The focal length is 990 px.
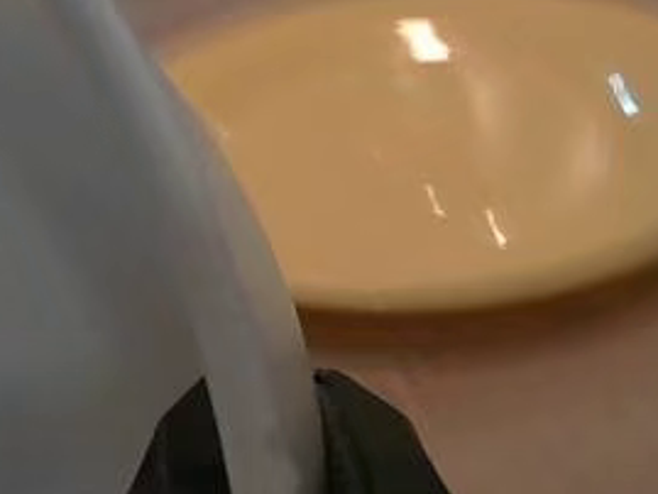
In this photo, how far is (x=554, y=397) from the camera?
23.7 centimetres

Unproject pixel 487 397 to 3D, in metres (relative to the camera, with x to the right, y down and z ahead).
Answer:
(0.035, 0.035, 0.238)

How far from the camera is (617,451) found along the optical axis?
0.729ft

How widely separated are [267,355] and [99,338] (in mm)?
49

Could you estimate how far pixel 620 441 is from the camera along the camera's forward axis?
8.86 inches

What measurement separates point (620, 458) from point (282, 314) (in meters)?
0.161

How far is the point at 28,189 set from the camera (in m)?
0.113

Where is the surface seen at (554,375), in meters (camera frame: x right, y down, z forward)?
(0.051, 0.030, 0.243)

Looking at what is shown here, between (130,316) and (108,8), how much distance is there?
4.8cm

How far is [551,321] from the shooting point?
0.853ft

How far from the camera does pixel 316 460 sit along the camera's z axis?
78 mm

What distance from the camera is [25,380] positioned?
0.399 feet

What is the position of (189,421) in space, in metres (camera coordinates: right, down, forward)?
(-0.012, 0.015, 0.083)

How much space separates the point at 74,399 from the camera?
0.118 m

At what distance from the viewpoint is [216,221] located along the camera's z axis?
6.8 centimetres
